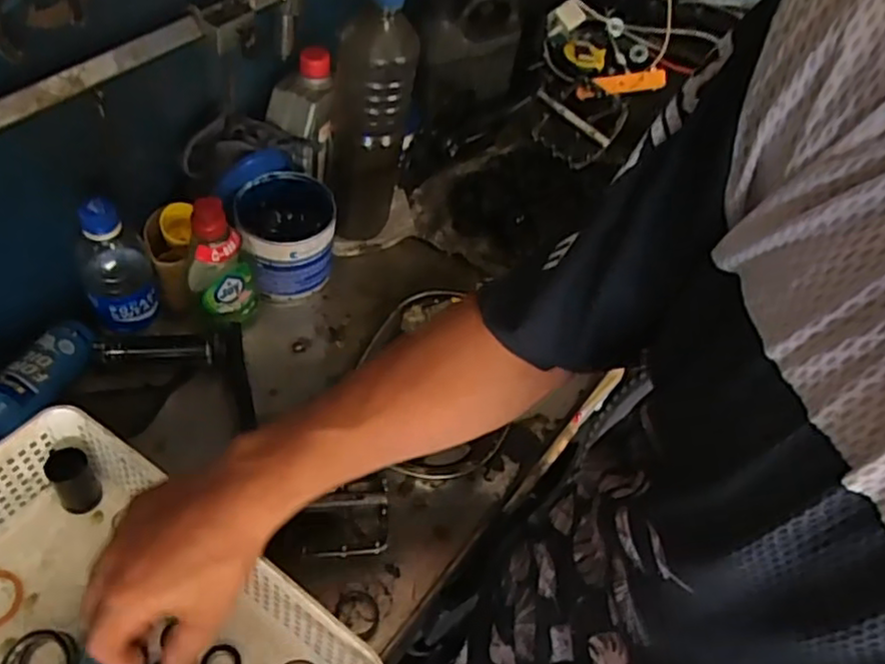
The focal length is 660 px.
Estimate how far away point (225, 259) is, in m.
0.596
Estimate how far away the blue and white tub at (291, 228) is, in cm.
68.7
